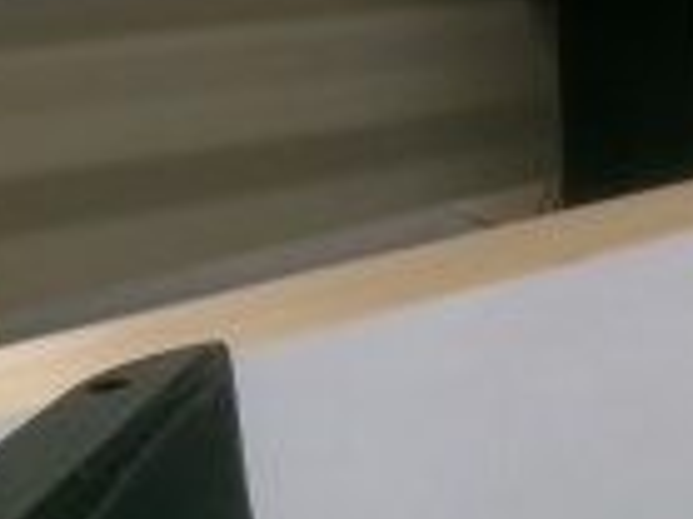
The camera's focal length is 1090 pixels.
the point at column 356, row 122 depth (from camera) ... 172.6 centimetres
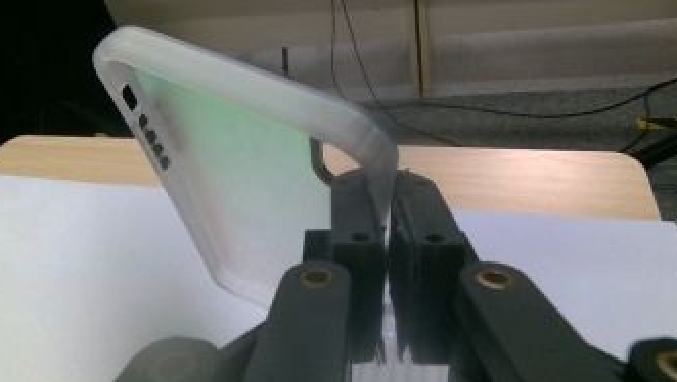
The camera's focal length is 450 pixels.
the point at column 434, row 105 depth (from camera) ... 161.9 centimetres
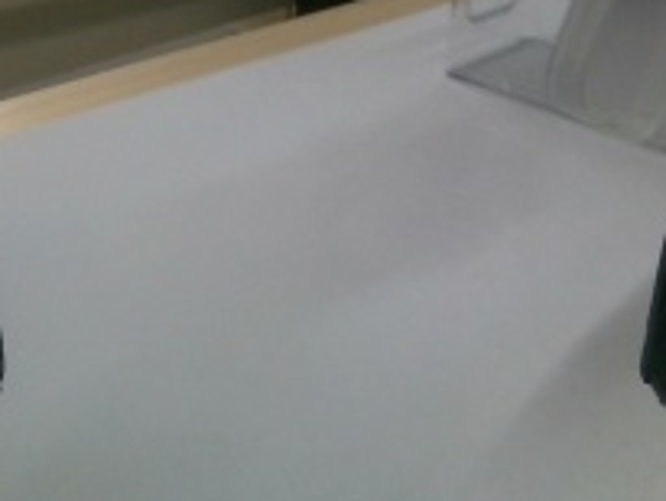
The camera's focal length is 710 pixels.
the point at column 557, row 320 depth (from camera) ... 26.4 centimetres
